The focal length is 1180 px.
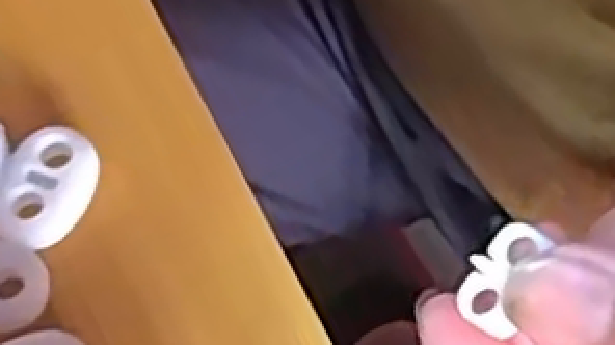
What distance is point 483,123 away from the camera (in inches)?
11.42

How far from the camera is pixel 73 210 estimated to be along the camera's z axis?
19.8 cm

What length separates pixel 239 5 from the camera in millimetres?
321

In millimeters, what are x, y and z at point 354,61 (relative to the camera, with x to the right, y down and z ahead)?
(13, -32, 336)

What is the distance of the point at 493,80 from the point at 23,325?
13.7 cm

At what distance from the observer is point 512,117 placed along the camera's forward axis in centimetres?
28.2

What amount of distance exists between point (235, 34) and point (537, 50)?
0.091 m

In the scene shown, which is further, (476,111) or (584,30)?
(476,111)

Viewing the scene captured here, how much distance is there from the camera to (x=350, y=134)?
0.361m

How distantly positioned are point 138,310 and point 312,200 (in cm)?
18.1

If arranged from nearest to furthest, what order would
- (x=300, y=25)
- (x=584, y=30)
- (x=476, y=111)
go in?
(x=584, y=30) < (x=476, y=111) < (x=300, y=25)

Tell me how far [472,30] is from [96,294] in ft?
0.409

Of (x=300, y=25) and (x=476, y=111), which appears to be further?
(x=300, y=25)

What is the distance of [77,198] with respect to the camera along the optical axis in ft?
0.650

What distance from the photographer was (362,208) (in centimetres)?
38.6

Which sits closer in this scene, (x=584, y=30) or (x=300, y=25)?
(x=584, y=30)

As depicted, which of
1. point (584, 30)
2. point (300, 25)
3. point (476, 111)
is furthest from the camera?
point (300, 25)

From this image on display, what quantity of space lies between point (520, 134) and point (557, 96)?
0.016 m

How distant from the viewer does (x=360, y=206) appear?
386mm

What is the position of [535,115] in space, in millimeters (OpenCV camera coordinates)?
(53, -13, 277)

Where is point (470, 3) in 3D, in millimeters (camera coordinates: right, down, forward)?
(38, -40, 276)

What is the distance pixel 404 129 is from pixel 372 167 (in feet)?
0.116

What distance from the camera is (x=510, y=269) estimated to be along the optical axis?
19.2cm
